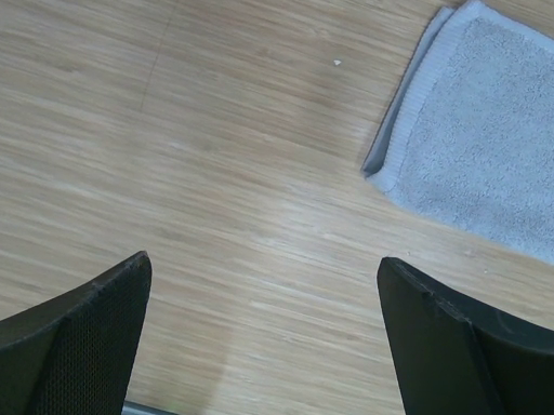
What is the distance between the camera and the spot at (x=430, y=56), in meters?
It's roughly 0.259m from the lens.
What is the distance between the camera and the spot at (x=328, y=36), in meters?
It's roughly 0.262m from the lens.
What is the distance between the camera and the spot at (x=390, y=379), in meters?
It's roughly 0.334m from the lens.
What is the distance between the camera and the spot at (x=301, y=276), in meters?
It's roughly 0.309m from the lens.
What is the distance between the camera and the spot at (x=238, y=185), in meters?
It's roughly 0.290m from the lens.
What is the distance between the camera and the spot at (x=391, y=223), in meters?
It's roughly 0.296m from the lens.
